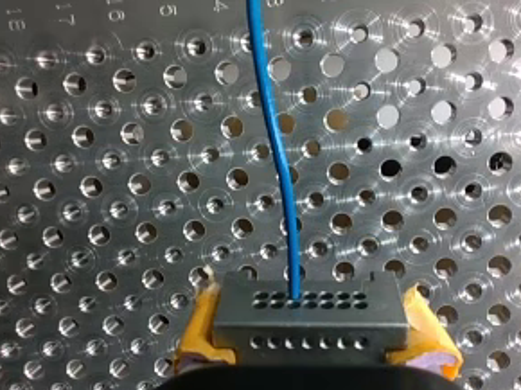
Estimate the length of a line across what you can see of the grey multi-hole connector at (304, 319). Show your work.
Real span ≈ 4.2 cm
Endpoints: (214, 319), (405, 319)
Apparent span = 405 - 214 = 191 px
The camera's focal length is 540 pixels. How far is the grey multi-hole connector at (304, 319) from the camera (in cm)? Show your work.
Distance from the camera = focal length * real span / apparent span = 540 * 4.2 / 191 = 11.9 cm
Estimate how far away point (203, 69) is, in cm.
20.5
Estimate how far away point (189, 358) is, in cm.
12.0
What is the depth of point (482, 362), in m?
0.221
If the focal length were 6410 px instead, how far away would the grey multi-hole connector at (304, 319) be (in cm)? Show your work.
Distance from the camera = focal length * real span / apparent span = 6410 * 4.2 / 191 = 141.0 cm
